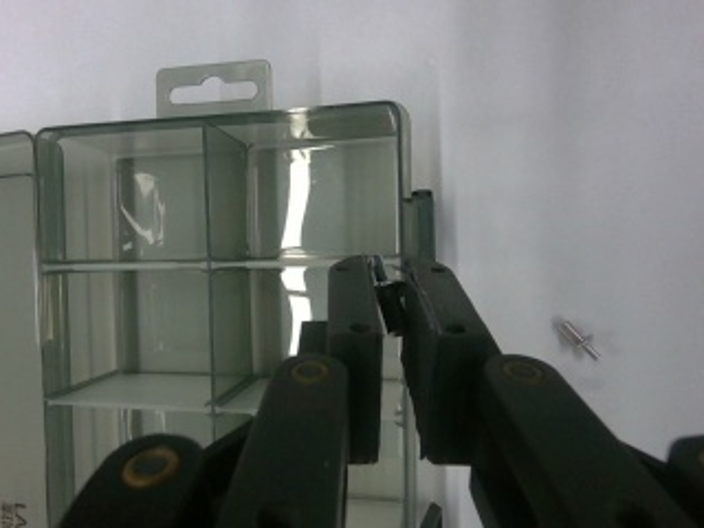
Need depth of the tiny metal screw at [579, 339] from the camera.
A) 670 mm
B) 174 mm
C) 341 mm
B
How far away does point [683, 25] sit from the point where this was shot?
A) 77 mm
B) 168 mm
B
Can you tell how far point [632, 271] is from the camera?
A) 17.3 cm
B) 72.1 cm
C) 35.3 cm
A
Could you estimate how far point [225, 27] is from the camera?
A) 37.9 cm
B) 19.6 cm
B
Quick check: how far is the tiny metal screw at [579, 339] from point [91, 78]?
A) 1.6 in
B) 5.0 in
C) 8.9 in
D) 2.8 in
C
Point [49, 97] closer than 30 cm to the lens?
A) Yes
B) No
A
